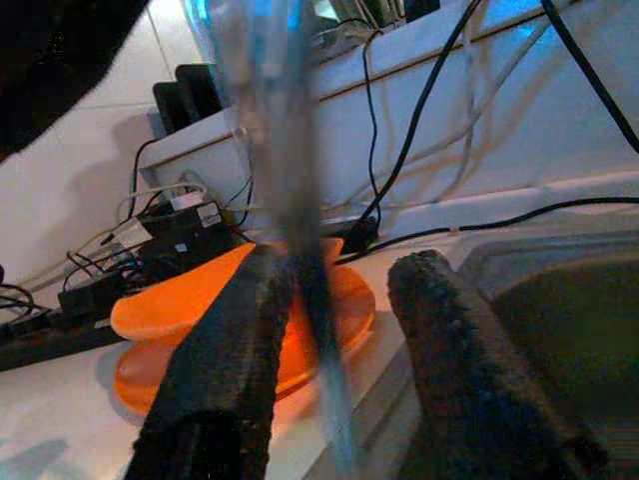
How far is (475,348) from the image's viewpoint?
6.5cm

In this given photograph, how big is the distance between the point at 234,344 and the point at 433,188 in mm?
440

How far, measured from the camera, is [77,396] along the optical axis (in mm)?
351

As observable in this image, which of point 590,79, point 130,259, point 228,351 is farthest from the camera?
point 130,259

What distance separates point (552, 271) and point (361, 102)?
11.12 inches

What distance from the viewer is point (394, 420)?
0.207m

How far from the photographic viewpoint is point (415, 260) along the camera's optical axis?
0.334 feet

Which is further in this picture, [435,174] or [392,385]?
[435,174]

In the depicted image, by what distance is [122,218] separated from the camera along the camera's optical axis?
0.742 metres

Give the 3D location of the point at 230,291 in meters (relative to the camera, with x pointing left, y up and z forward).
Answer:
(0.017, -0.011, 0.077)

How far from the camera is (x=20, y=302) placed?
1.940 feet

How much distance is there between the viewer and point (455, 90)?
41.4 cm

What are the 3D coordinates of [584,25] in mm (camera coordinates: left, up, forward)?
(-227, 180, 339)

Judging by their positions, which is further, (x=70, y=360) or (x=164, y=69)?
(x=164, y=69)

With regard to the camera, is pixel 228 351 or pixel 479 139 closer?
pixel 228 351

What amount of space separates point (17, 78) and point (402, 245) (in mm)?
425

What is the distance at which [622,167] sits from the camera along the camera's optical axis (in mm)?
366

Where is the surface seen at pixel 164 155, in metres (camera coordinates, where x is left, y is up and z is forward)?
(0.283, 0.146, 0.720)

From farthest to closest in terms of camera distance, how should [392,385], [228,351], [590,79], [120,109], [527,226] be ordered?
[120,109] > [527,226] > [590,79] > [392,385] > [228,351]

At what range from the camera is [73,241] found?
2.228 feet

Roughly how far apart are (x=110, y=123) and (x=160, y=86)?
4.53 inches

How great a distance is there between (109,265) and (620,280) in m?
0.732

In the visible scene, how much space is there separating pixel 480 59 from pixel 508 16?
0.147ft
